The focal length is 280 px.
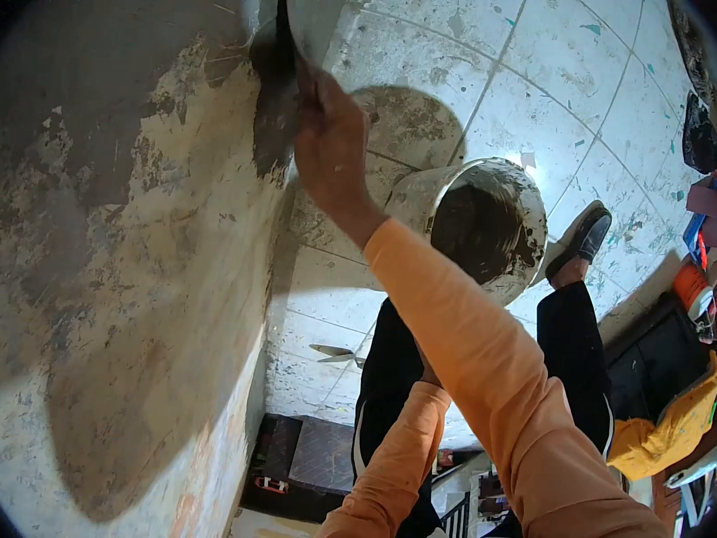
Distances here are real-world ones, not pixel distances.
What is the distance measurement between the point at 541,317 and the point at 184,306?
2.551 feet

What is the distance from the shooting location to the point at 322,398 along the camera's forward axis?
1416mm

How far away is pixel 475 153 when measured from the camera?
518mm

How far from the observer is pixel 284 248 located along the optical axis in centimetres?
74.6

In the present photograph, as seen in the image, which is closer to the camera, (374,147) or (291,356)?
(374,147)

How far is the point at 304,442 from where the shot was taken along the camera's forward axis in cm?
160.8

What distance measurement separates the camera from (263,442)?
160.8 cm

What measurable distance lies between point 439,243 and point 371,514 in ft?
1.77

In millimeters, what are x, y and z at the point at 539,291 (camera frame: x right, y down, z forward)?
(563, 67, 722)

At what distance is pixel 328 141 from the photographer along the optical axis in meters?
0.23

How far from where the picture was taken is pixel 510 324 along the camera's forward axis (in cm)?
21.2

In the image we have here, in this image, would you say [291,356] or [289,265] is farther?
[291,356]

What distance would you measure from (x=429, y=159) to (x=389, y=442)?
1.761 feet

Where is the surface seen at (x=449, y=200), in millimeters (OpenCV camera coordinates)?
(197, -150, 567)

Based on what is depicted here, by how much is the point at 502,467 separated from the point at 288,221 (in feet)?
2.18

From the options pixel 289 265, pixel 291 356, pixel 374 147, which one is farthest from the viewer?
pixel 291 356

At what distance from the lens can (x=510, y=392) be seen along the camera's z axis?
195mm

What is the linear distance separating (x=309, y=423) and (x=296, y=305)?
123.2cm

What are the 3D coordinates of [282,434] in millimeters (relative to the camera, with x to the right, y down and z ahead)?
(-540, 1167, 1651)

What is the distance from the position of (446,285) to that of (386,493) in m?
0.28

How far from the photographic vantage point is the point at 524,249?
1.417ft

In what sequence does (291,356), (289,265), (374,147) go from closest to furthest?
(374,147) → (289,265) → (291,356)
